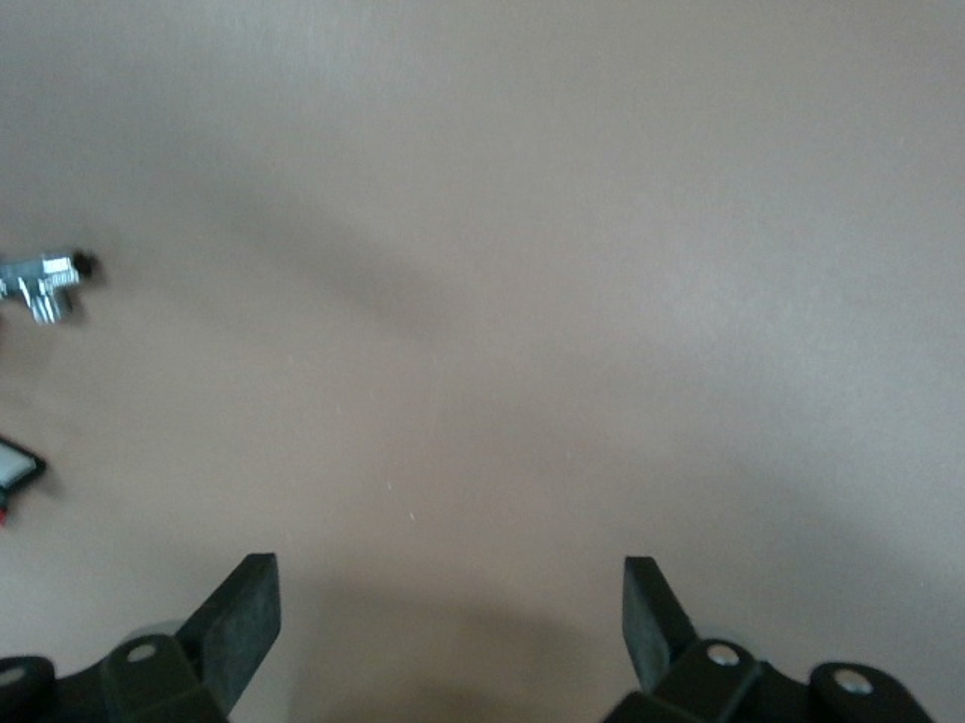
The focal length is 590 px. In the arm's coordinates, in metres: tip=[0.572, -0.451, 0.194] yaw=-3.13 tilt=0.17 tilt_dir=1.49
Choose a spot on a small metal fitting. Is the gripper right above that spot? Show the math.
Small metal fitting: at (38, 279)
Spot straight below the gripper: (474, 388)
Error right in the picture ≈ -0.245 m
Error up in the picture ≈ 0.072 m
Picture right, in the arm's axes = (cos(yaw), sin(yaw)) = (cos(-3.13), sin(-3.13)) = (-1.000, -0.012)
Picture up, in the arm's axes = (-sin(yaw), cos(yaw)) = (0.012, -1.000)
Move = error right * picture right + error up * picture up = -0.245 * (-1.000, -0.012) + 0.072 * (0.012, -1.000) = (0.246, -0.069) m
Goal = tip + move = (0.572, -0.451) + (0.246, -0.069) = (0.818, -0.520) m
Distance to move = sqrt(0.246^2 + (-0.069)^2) = 0.255 m
Lined up (within 0.02 m)? 0.255 >= 0.02, so no
